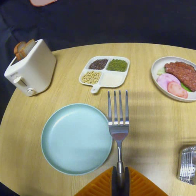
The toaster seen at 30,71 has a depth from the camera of 36.9 centimetres.
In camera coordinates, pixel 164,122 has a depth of 30.1 centimetres.
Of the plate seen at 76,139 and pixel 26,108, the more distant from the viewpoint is pixel 26,108.
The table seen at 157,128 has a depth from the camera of 29.9 centimetres.
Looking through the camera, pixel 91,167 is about 26.4 centimetres away.
